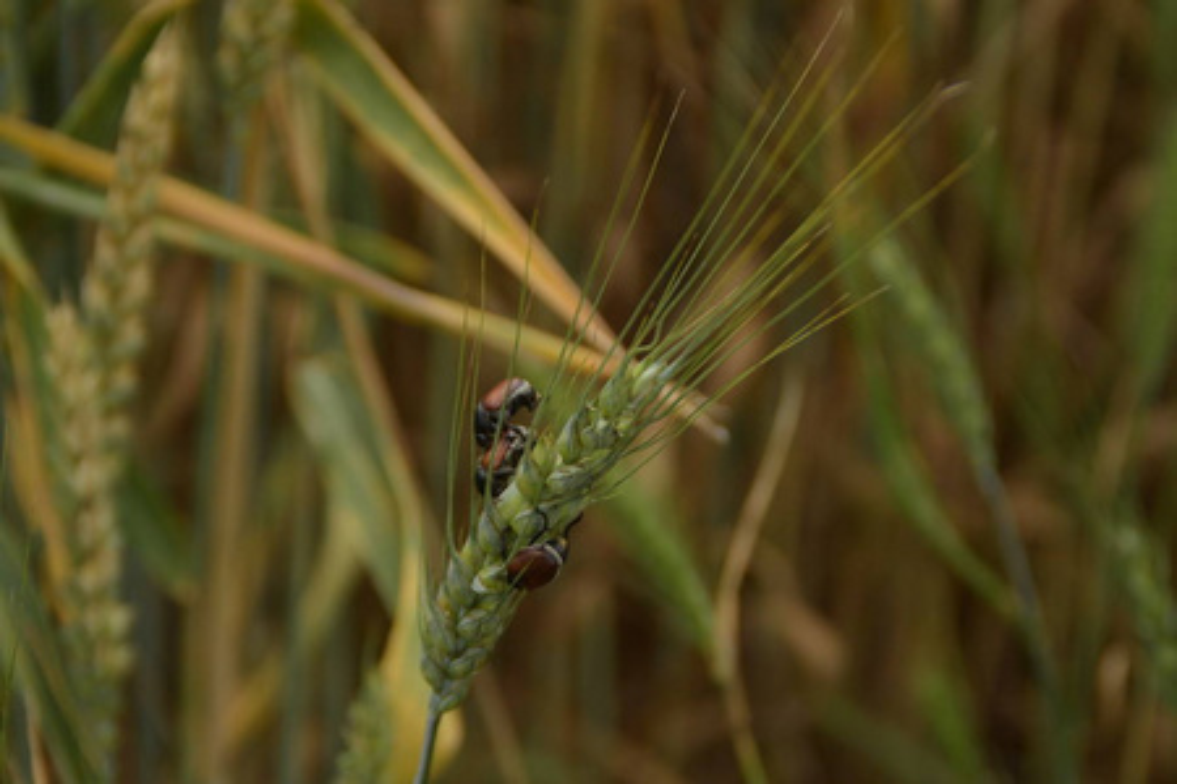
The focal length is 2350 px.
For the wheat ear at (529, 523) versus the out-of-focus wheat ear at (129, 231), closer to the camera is the wheat ear.
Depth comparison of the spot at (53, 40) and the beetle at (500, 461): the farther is the spot at (53, 40).
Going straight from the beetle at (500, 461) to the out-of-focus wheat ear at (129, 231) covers 113 millimeters.
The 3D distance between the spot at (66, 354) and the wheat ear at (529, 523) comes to 137 millimeters.
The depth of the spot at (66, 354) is 458 millimeters.
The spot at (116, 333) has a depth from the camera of 463 millimeters.
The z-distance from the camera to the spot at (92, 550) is 455 millimeters.
